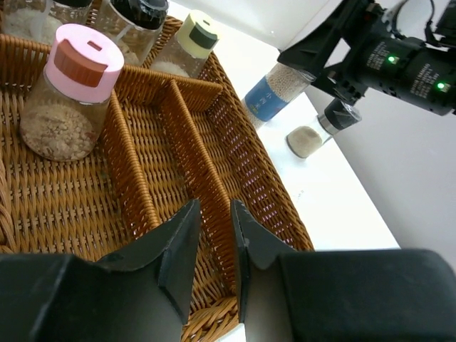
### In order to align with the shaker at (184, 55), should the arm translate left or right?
Left.

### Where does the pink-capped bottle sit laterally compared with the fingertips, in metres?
Left 0.116 meters.

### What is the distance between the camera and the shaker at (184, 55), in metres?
0.342 meters.

